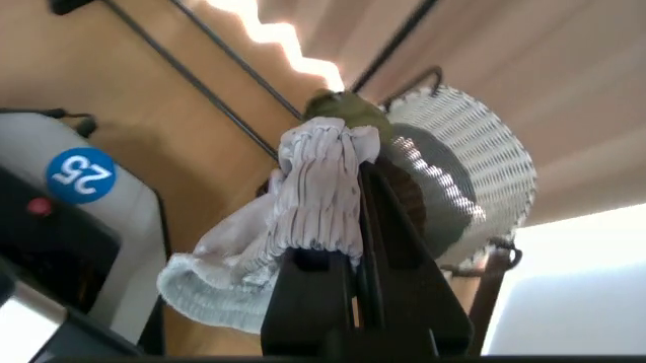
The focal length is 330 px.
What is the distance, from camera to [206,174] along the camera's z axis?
2.933 ft

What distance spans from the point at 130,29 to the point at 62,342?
3.010 ft

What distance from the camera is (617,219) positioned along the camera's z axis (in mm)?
864

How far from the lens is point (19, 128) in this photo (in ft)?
1.702

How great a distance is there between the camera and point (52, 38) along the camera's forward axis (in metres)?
0.845

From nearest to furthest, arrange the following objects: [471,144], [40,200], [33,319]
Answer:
[33,319] < [40,200] < [471,144]

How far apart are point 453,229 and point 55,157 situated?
819 mm

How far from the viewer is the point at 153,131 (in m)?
0.874

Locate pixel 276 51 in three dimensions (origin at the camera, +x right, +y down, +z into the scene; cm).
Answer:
(-15.4, -43.0, 108.2)

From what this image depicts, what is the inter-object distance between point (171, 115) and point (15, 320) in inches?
28.31

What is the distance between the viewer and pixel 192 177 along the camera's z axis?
87.8 cm

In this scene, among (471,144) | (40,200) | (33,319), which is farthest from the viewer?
(471,144)

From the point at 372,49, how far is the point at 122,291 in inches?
35.75

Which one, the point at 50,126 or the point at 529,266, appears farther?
the point at 529,266

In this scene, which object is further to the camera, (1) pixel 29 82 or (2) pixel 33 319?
(1) pixel 29 82

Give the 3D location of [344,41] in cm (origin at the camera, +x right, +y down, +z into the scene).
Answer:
(6.9, -45.2, 105.6)

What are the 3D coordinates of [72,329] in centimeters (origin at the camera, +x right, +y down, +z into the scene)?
(-22.9, 13.5, 29.4)

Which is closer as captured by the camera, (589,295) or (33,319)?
(33,319)

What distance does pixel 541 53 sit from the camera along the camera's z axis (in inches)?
32.33

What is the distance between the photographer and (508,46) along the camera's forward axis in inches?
33.18

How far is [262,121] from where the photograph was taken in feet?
3.283

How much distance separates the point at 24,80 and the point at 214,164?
0.497m

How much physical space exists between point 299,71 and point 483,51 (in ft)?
1.818
